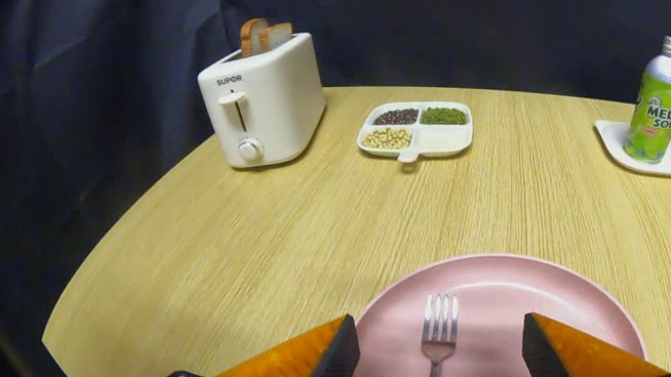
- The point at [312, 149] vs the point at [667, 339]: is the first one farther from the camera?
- Yes.
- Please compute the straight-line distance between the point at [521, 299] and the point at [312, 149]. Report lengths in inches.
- 14.5 inches.
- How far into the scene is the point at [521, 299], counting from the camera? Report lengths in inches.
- 8.3 inches.
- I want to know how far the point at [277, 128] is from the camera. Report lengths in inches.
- 16.8 inches.
